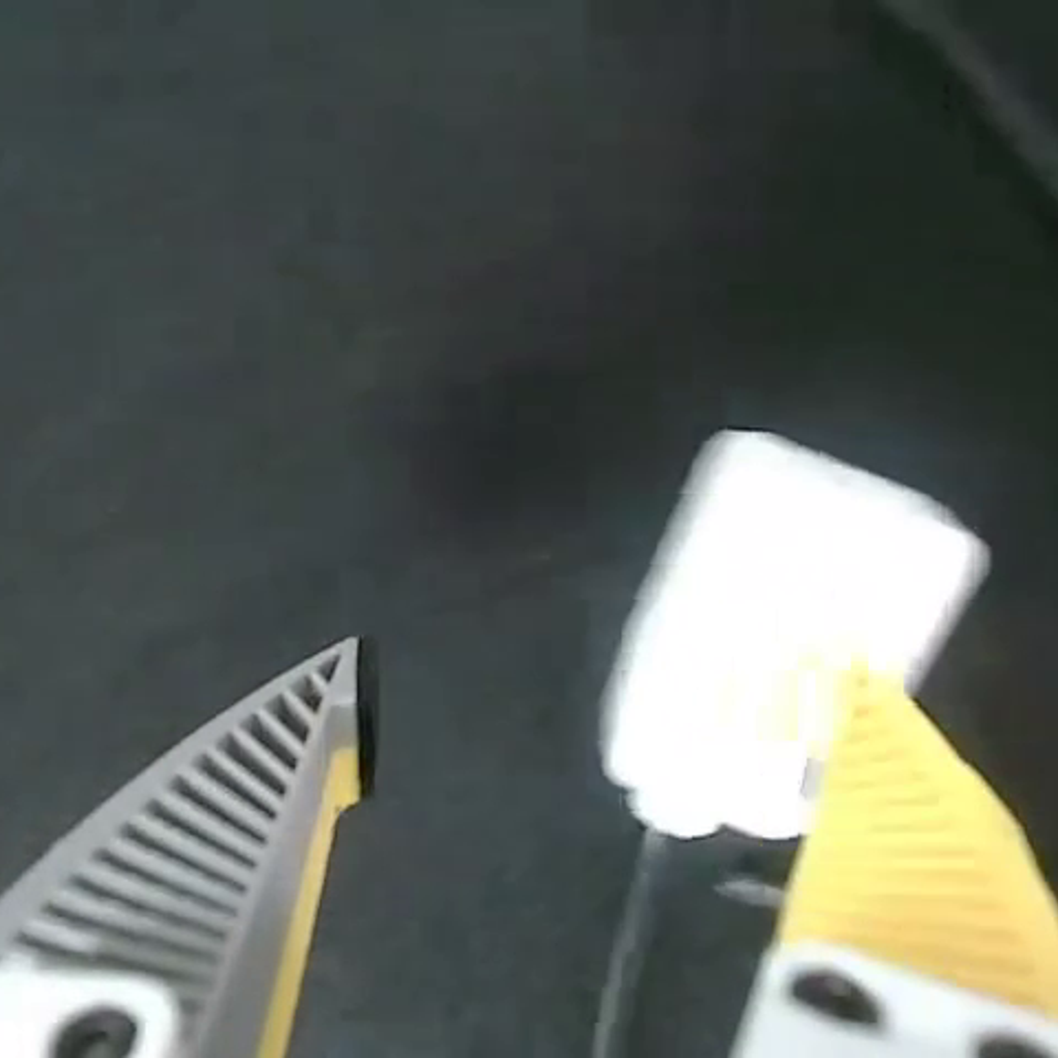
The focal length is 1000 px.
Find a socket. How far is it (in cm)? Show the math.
Pixel: (779, 618)
Edge pixels: (706, 832), (859, 471)
Size in the image = √((859 - 706)² + (832 - 471)²) = 392 px
Real size ≈ 5.5 cm
Depth = focal length × real size / size in the image = 1000 × 5.5 / 392 = 14.0 cm
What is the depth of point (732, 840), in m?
0.153
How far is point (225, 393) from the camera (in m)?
0.150
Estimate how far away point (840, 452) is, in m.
0.141
